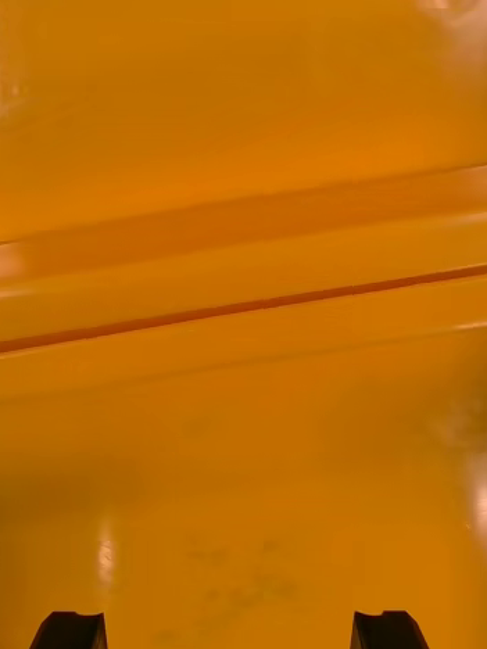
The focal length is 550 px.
How far away does the glossy yellow bin at (269, 502) sit from the point where this was shot? Reply in plain English.
Somewhere near 23.8 centimetres.
What's farther from the viewpoint: point (440, 82) or point (286, 624)? Reply in plain English.
Point (286, 624) is the more distant one.
Find out if point (186, 487) is farther than 9.5 centimetres from the camera
(yes/no)
Yes.
Tell me the distance from the viewpoint to point (365, 108). Reply in plain English.
I'd estimate 19.2 centimetres.
